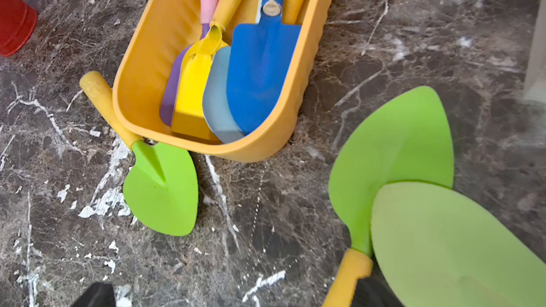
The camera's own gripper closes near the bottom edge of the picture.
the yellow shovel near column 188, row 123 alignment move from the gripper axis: 3.8 centimeters left, 5.1 centimeters down
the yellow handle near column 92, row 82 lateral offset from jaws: 14.8 centimeters left
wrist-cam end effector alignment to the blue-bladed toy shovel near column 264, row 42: 2.9 centimeters right, 2.1 centimeters up
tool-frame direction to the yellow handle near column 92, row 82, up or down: down
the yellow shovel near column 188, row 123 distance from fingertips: 21.4 centimeters
